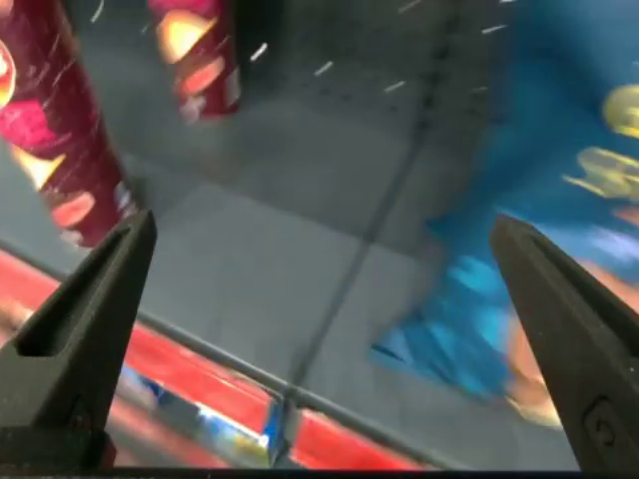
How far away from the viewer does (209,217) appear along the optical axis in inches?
13.84

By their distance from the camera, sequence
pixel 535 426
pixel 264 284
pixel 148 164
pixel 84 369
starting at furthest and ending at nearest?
1. pixel 148 164
2. pixel 264 284
3. pixel 535 426
4. pixel 84 369

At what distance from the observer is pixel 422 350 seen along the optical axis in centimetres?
26.9

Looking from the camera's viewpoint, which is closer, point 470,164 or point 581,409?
point 581,409

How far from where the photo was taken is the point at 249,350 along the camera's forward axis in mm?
286

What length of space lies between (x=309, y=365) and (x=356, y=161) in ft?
0.641

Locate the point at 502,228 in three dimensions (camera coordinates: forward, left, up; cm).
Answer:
(12.0, -4.9, 0.3)

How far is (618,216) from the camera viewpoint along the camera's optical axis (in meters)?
0.208

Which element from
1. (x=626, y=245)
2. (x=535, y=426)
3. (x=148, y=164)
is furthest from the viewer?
(x=148, y=164)

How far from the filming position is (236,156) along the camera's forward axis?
395 mm

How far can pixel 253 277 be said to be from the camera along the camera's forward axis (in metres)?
0.320

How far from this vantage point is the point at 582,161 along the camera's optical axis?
21.7cm

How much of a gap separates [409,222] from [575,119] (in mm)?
154

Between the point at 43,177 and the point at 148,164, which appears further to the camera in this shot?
the point at 148,164

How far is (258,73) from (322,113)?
8.4cm

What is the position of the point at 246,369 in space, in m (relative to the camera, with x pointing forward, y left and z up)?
(0.280, 0.047, -0.084)

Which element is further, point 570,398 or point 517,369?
point 517,369

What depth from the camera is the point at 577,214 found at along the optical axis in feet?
0.694

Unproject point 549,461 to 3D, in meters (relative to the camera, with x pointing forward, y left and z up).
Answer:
(0.256, -0.131, -0.127)

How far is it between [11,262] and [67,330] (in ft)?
0.992

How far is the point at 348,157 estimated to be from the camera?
0.401 m

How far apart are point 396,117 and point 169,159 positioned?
0.713ft

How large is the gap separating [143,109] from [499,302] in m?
0.372
